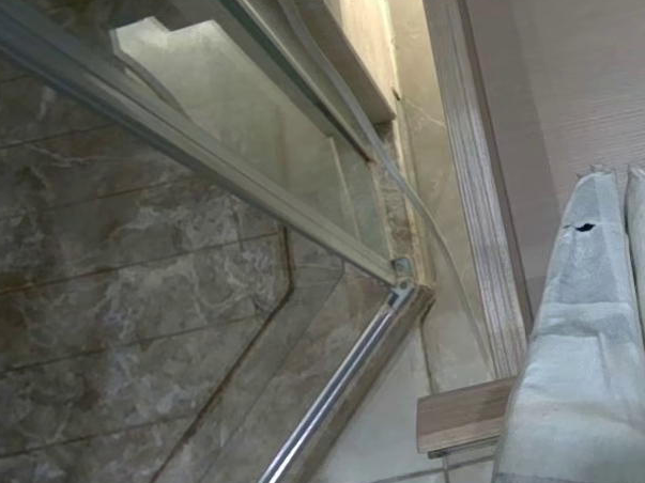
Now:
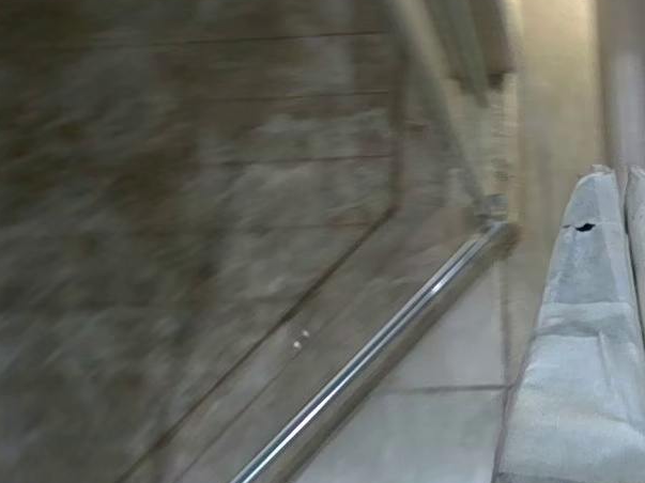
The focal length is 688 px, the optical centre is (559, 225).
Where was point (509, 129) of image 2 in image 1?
[401, 182]
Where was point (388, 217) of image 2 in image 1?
[285, 301]
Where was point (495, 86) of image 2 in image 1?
[383, 135]
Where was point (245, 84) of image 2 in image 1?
[101, 180]
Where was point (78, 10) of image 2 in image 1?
out of view
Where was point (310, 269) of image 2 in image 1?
[204, 377]
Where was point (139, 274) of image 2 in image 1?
[9, 417]
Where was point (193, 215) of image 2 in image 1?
[61, 338]
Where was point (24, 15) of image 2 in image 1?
out of view
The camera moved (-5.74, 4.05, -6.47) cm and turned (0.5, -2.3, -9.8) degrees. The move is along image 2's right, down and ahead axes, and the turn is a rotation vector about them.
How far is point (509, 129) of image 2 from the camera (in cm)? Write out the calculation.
In image 1: (401, 182)
Lens distortion: small
Without the rotation = (401, 182) rotated by (-0.5, 2.3, 9.8) degrees = (439, 165)
Disparity in x = 439 − 509 = -70 px
Pixels from centre = 439 − 559 = -120 px
Depth = (focal length × move right − pixels from centre × move ahead) / disparity = (688 × (-5.74) − (-120) × (-6.47)) / (-70) = (-3949.12 − 776.4) / (-70) = -4725.52 / (-70) = 67.5 cm
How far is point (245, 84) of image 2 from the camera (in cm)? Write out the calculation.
In image 1: (101, 180)
Lens distortion: small
Without the rotation = (101, 180) rotated by (-0.5, 2.3, 9.8) degrees = (153, 114)
Disparity in x = 153 − 245 = -92 px
Pixels from centre = 153 − 559 = -406 px
Depth = (focal length × move right − pixels from centre × move ahead) / disparity = (688 × (-5.74) − (-406) × (-6.47)) / (-92) = (-3949.12 − 2626.82) / (-92) = -6575.94 / (-92) = 71.5 cm
